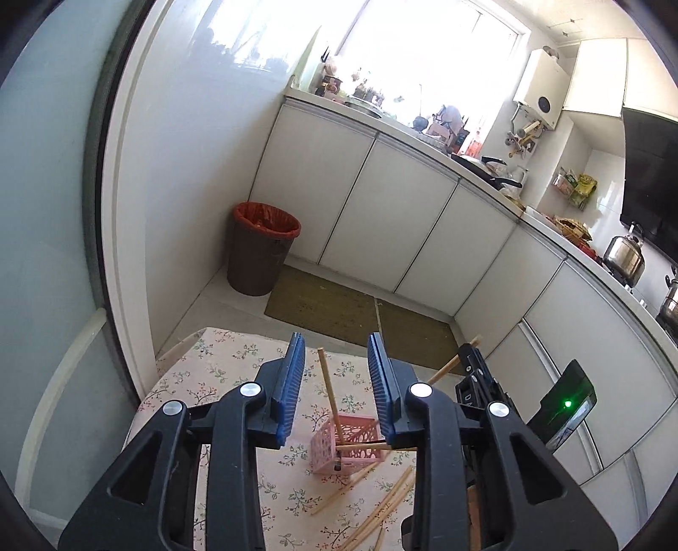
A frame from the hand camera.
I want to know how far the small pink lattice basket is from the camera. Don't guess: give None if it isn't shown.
The small pink lattice basket sits about 0.298m away.
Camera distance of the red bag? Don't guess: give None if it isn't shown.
1.027m from the camera.
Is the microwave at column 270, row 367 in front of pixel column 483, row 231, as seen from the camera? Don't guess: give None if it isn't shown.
None
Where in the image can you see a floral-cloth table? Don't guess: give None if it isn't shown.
column 220, row 373
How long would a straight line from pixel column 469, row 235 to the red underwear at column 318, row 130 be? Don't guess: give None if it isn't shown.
None
